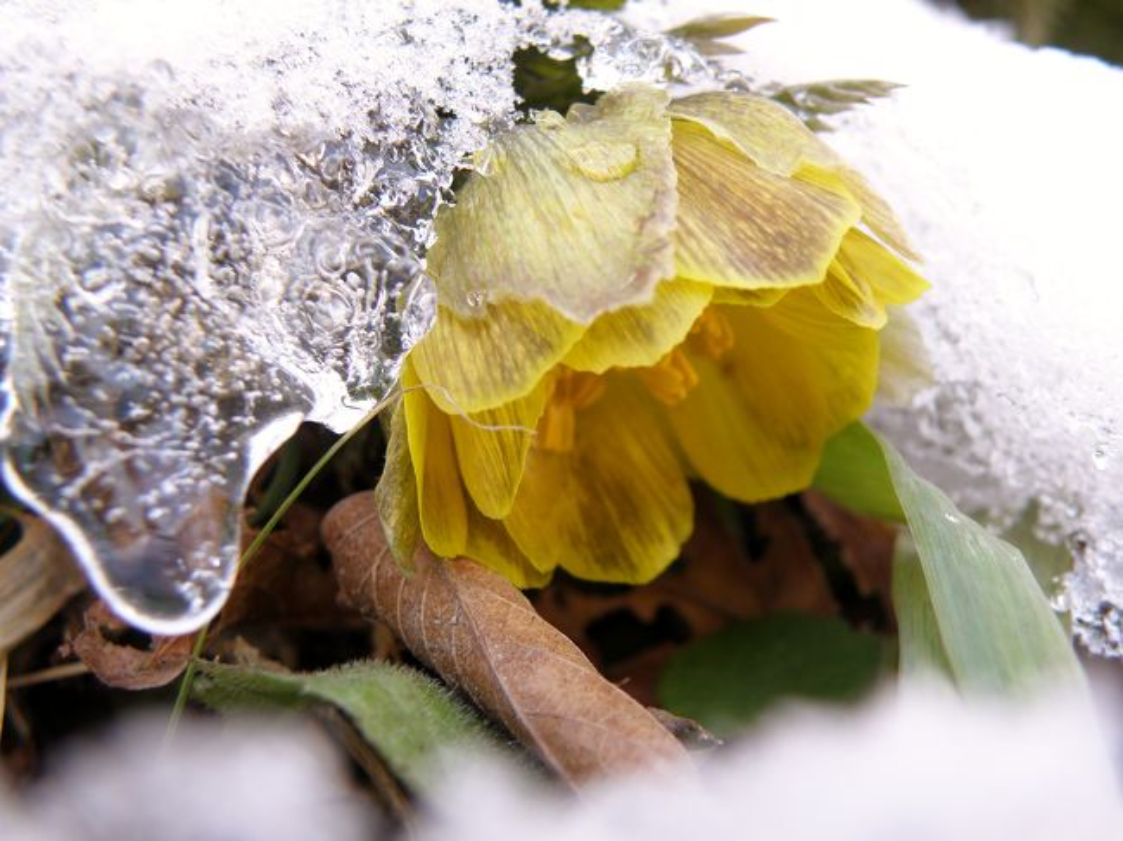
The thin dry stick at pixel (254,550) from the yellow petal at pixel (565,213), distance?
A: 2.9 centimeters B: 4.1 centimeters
A
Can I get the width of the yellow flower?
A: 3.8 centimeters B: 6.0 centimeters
A
